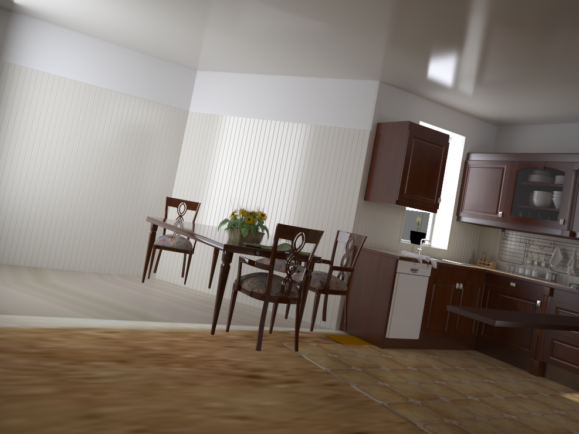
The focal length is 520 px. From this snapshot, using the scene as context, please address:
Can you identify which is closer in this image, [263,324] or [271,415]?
[271,415]

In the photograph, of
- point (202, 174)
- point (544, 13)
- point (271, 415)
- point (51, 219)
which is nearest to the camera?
point (271, 415)

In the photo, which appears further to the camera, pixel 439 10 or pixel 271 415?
pixel 439 10

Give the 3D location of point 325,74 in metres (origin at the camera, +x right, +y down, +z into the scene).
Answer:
(0.36, -1.44, 5.16)

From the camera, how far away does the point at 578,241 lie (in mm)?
5113

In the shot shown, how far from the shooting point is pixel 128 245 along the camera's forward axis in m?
5.78

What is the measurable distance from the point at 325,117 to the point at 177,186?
1.92 metres

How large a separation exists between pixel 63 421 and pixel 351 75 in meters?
3.91

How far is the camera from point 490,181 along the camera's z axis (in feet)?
18.0

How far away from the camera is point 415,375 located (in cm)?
396

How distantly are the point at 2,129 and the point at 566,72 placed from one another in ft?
16.5

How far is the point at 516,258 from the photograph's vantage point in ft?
18.5

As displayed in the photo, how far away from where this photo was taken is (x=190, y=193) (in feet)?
19.2

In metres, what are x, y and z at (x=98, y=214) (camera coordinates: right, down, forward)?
(-2.04, -0.03, 5.56)

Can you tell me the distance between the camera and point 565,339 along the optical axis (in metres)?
4.54

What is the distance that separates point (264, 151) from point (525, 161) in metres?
2.65

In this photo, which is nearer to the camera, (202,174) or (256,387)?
(256,387)

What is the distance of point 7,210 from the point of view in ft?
16.7

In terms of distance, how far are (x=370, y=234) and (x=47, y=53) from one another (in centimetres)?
373

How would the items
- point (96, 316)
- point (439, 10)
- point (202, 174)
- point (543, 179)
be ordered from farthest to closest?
point (202, 174)
point (543, 179)
point (96, 316)
point (439, 10)

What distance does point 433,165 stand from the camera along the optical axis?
4.89 metres

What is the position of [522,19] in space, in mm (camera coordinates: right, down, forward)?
(1435, -1217, 3110)

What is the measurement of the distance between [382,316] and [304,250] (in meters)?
1.04
